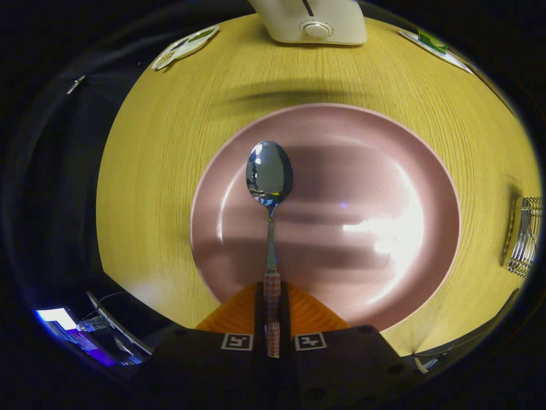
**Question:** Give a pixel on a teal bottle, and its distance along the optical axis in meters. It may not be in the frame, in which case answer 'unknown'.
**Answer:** unknown

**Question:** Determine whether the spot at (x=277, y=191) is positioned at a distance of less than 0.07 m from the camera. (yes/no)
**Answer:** No

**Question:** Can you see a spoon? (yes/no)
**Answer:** Yes

